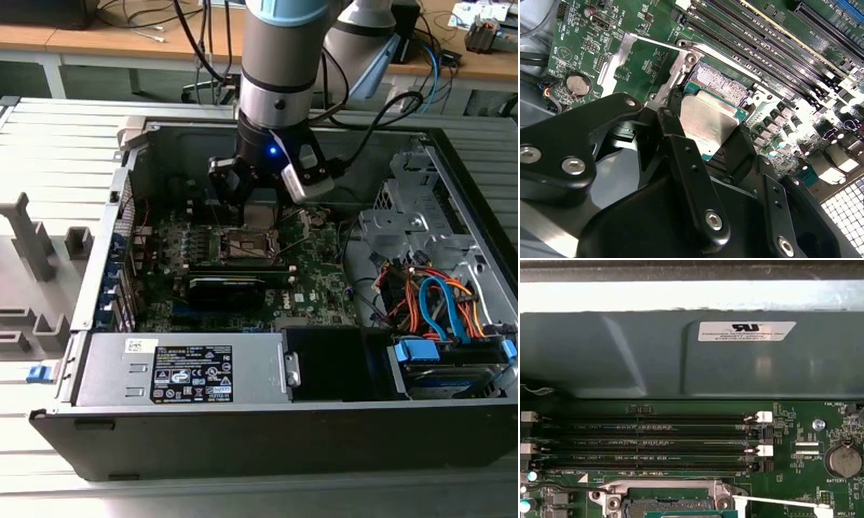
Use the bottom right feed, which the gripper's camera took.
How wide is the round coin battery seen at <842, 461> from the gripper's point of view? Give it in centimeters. 2.3 cm.
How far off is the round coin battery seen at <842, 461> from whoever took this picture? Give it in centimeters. 20.4 cm.
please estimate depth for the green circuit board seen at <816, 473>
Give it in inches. 8.2 in.
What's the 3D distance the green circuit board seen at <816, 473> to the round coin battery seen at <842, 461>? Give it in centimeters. 1.7 cm.
